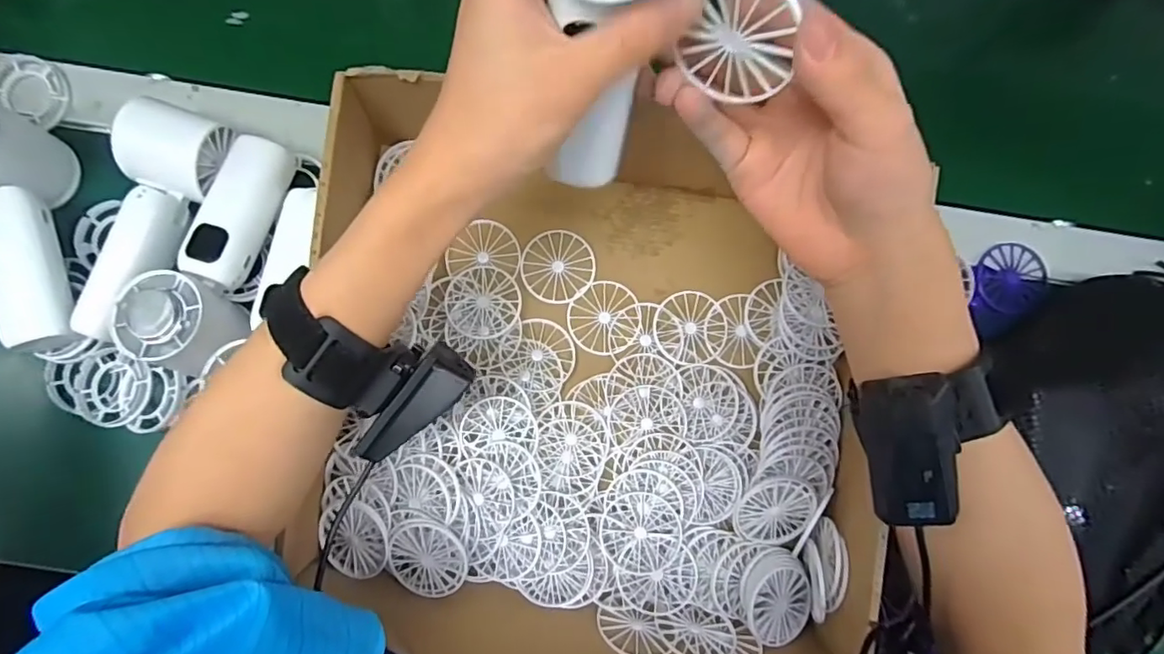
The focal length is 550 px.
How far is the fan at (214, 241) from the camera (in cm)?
33.8
